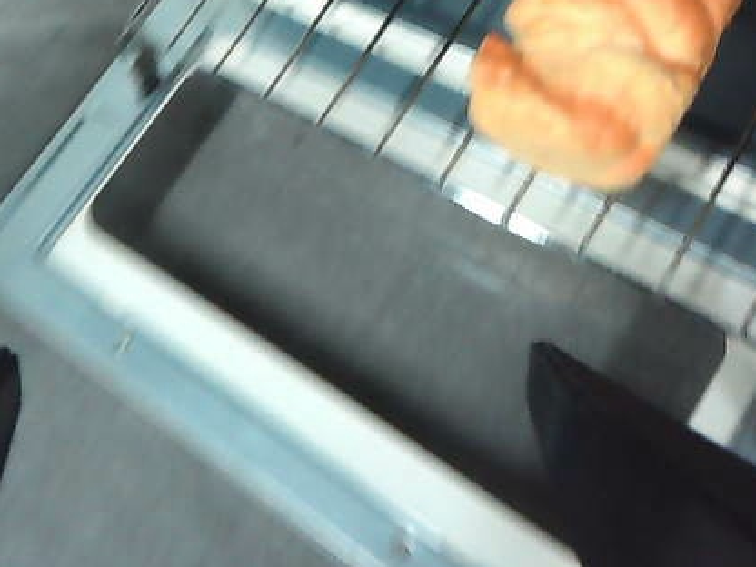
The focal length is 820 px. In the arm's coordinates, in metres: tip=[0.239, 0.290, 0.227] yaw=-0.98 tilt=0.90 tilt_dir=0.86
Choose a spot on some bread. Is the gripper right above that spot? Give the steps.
Bread: at (631, 15)
Where the gripper would land: (431, 497)
Gap right in the image ≈ 0.073 m
Gap up in the image ≈ 0.107 m
Image right, in the arm's axes = (cos(yaw), sin(yaw)) = (cos(-0.98), sin(-0.98)) = (0.557, -0.830)
Image up, in the arm's axes = (-sin(yaw), cos(yaw)) = (0.830, 0.557)
Move = gap right × image right + gap up × image up = 0.073 × (0.557, -0.830) + 0.107 × (0.830, 0.557) = (0.129, -0.001) m
Goal = tip + move = (0.239, 0.290) + (0.129, -0.001) = (0.368, 0.289) m
Length of the move = √(0.129² + (-0.001)²) = 0.129 m
Lined up (within 0.02 m)? 0.129 ≥ 0.02, so no
